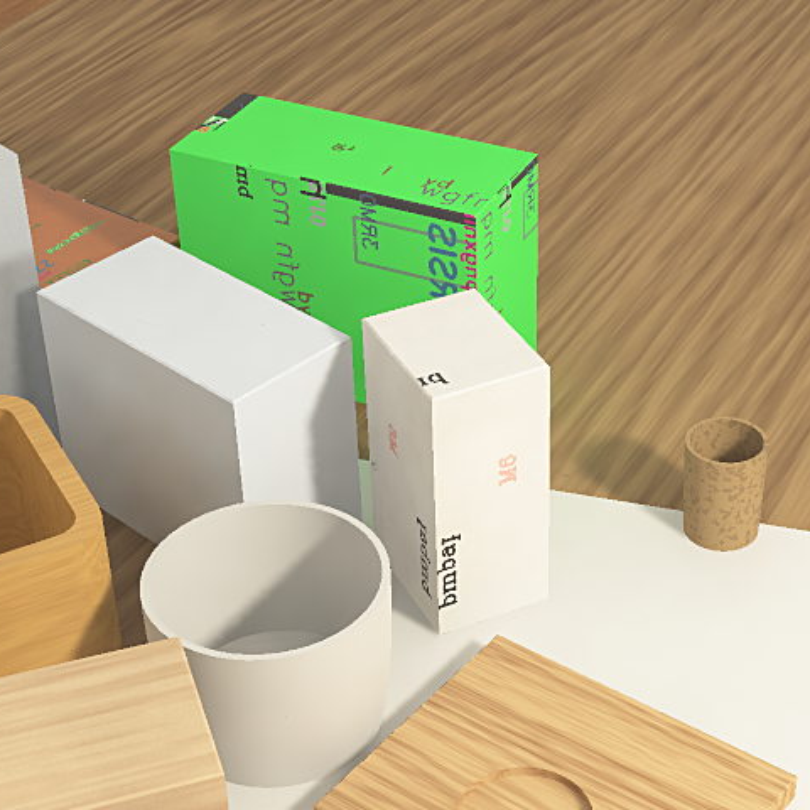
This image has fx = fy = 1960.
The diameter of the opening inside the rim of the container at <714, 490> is 28 millimeters.
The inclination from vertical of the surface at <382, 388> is 0 degrees.
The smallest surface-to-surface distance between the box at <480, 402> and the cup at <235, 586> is 26 millimeters.
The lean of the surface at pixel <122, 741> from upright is 90 degrees.
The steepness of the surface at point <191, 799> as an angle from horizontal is 90 degrees.
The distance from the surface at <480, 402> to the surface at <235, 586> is 113 millimeters.
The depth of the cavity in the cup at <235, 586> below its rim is 55 millimeters.
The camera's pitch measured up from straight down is 55 degrees.
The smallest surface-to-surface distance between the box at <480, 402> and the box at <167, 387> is 8 millimeters.
